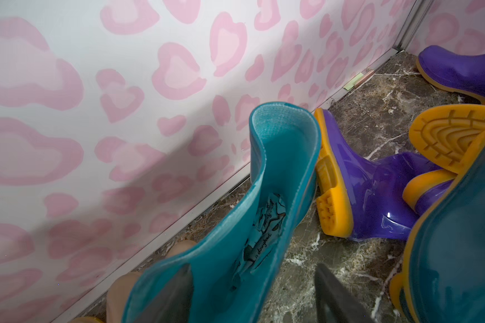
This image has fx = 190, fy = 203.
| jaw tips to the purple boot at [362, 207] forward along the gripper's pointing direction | 175 mm |
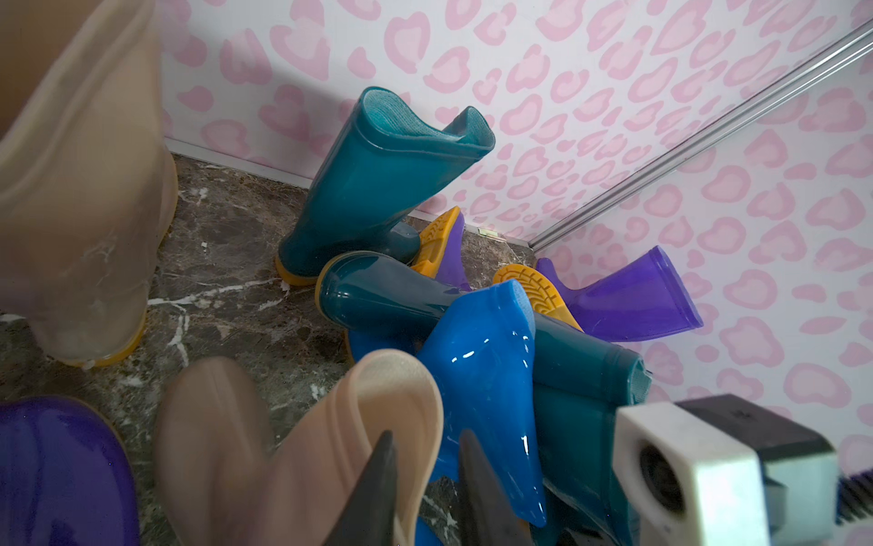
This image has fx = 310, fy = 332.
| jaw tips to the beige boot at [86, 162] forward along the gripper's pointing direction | 59 mm |
